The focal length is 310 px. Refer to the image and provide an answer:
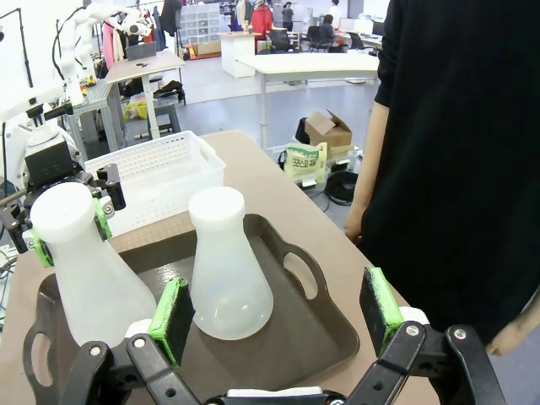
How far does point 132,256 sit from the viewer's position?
43.0 cm

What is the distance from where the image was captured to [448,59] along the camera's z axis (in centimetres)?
30.1

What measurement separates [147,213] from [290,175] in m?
1.529

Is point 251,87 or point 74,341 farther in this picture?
point 251,87

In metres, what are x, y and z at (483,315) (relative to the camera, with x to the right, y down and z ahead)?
(0.305, 0.151, 0.346)

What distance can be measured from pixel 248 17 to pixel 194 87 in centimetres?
234.0

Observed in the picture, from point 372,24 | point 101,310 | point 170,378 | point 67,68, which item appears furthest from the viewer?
point 372,24

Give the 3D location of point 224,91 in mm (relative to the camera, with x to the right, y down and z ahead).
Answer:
(-704, -1801, 4352)

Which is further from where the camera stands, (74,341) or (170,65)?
(170,65)

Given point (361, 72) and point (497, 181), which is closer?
point (497, 181)

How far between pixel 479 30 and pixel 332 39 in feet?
21.319

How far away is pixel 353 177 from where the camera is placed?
215.6 centimetres

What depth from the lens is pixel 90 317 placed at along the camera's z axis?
0.723 ft

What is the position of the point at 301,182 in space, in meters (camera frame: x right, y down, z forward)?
(0.206, -0.187, 2.020)

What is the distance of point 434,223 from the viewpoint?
392 mm

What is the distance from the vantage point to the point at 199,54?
5874 mm

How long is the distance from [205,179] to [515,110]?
485 mm

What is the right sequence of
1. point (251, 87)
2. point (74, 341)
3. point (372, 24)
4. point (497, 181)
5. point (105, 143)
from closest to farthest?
point (497, 181)
point (74, 341)
point (105, 143)
point (251, 87)
point (372, 24)

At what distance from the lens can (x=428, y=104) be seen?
352 millimetres

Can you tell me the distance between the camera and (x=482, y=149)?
0.972 ft

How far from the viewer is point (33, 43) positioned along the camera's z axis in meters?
1.626

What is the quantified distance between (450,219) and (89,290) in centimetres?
41.9

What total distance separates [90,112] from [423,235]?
112.41 inches
